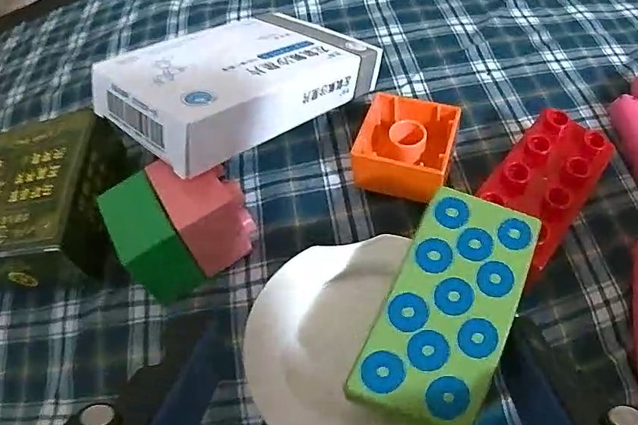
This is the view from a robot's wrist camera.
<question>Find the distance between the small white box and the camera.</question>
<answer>5.3 inches</answer>
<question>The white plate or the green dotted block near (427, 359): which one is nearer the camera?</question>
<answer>the green dotted block</answer>
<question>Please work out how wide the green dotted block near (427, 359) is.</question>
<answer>1.1 inches</answer>
